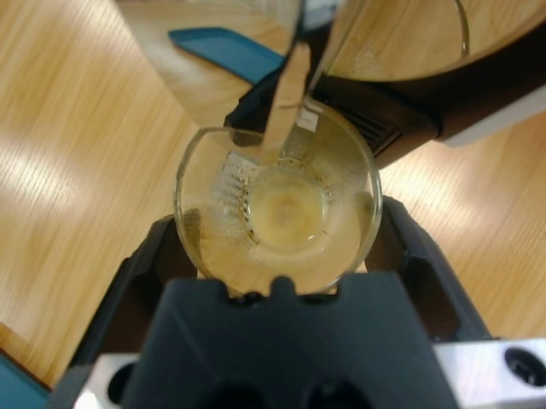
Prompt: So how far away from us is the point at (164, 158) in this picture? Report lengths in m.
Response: About 0.200 m

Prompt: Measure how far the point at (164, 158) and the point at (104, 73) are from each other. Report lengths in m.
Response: About 0.086 m

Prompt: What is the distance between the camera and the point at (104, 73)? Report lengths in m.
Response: About 0.202 m

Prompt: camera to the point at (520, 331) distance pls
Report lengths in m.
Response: About 0.182 m

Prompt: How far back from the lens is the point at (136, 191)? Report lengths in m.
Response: About 0.202 m

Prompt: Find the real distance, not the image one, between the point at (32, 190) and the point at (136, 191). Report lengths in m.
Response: About 0.093 m

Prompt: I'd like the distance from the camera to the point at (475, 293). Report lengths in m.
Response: About 0.184 m

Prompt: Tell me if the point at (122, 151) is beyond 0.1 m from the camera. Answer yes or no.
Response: Yes

